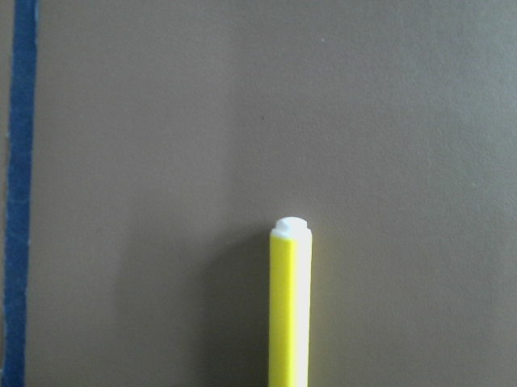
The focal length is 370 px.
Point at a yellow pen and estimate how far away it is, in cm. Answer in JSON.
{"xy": [292, 237], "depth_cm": 13.9}
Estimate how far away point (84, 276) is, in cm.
15.3
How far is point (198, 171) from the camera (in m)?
0.150
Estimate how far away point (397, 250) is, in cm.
15.3
